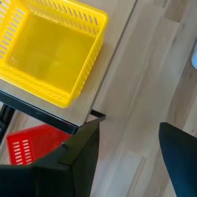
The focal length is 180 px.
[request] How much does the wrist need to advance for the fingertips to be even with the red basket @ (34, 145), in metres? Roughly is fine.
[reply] 0.24 m
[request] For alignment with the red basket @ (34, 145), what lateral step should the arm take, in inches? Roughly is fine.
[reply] left 8 in
